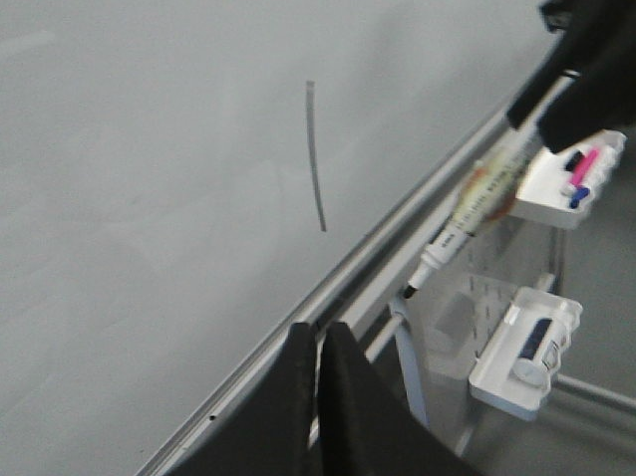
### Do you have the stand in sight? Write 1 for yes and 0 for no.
1

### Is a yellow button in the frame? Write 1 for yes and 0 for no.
0

